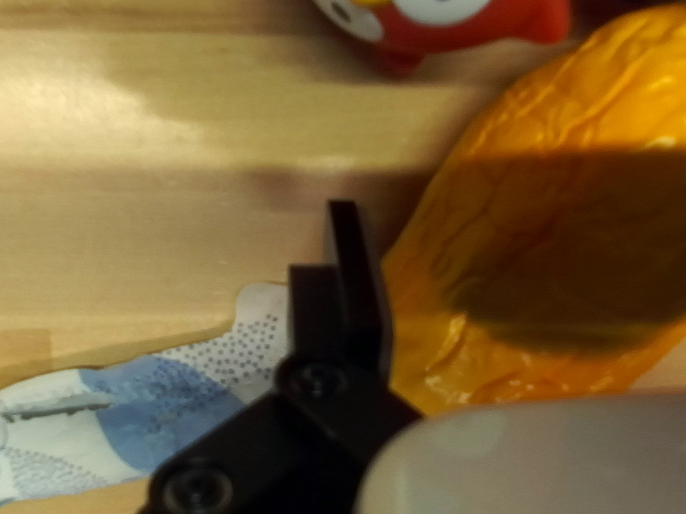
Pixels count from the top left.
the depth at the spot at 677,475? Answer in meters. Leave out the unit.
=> 0.074
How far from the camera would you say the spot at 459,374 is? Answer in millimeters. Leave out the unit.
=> 155
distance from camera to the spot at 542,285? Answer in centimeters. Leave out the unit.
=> 14.9
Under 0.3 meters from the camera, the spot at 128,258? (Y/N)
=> Y
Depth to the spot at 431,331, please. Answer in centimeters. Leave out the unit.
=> 15.4
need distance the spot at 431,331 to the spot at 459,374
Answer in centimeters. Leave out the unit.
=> 1.0
